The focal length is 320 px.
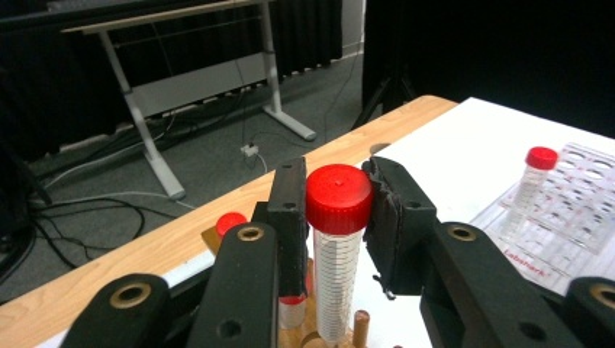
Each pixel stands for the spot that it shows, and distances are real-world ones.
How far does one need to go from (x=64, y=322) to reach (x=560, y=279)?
1.561 ft

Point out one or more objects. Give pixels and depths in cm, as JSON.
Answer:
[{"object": "red-capped tube", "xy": [335, 245], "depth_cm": 9.3}]

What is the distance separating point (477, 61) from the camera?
115.9cm

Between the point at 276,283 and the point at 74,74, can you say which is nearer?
the point at 276,283

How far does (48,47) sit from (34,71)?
0.466 ft

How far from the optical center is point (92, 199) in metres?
1.44

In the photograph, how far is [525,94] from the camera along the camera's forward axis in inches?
40.66

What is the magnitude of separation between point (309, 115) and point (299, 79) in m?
0.63

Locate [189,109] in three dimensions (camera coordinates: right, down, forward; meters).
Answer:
(-0.778, -0.428, 2.087)

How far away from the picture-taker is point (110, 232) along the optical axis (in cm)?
126.4

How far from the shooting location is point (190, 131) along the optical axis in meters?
1.85

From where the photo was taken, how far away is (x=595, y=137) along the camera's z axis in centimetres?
49.0

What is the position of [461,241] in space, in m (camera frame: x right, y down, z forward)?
(0.033, 0.015, 0.067)

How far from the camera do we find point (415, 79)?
4.958 feet

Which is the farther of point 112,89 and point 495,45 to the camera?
point 112,89

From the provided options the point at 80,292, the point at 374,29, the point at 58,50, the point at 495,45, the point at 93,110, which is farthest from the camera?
the point at 93,110

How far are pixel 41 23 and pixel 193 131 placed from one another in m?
0.90

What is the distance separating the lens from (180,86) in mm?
1555
